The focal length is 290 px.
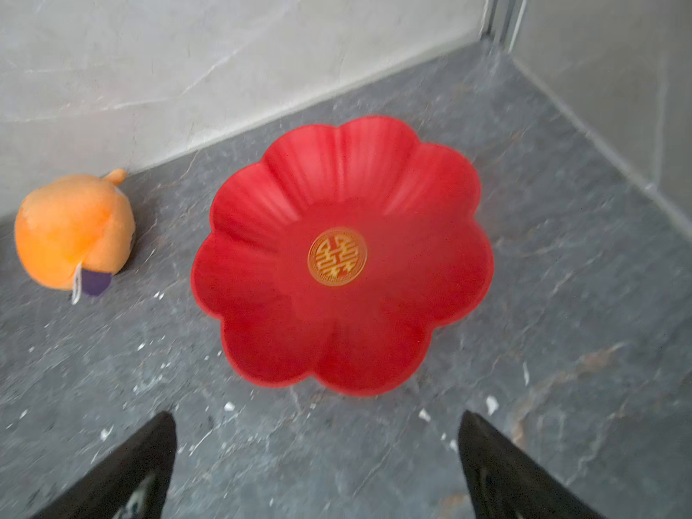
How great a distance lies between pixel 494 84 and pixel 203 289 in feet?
1.282

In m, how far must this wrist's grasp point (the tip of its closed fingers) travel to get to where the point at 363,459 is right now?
0.152

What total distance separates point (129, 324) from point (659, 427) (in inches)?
17.51

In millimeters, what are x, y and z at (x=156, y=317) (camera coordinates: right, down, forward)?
(-206, 59, 296)

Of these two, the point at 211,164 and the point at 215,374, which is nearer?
the point at 215,374

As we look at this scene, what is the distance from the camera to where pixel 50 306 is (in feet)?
1.069

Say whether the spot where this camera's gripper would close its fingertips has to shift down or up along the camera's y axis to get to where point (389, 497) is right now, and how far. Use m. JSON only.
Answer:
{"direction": "down", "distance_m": 0.103}

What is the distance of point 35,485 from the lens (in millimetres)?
238

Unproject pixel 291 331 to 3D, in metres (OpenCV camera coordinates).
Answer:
(-0.050, 0.061, 0.256)

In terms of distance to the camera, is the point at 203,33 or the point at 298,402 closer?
the point at 298,402

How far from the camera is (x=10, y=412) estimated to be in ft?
0.894

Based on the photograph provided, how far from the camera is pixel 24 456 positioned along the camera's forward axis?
251 millimetres

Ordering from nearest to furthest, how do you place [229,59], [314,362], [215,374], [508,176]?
[314,362] < [215,374] < [508,176] < [229,59]

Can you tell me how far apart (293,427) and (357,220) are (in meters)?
0.191

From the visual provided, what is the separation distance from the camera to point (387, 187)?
310 mm

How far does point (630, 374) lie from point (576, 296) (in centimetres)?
5.5

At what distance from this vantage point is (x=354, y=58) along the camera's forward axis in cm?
40.8

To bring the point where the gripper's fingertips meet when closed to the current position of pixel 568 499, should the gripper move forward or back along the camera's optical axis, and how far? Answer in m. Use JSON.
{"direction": "back", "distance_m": 0.030}

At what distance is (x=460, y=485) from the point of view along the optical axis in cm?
20.2

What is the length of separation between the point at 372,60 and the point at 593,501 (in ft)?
1.560

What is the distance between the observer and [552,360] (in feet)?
0.748

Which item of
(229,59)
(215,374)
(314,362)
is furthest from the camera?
(229,59)

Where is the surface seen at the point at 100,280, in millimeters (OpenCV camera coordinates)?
(-254, 21, 278)

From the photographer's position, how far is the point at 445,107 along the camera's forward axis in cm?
36.1

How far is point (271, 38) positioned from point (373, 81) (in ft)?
0.470

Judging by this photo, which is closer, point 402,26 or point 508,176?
point 508,176

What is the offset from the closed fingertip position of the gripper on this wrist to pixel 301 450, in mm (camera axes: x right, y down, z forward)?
(-25, 88, 130)
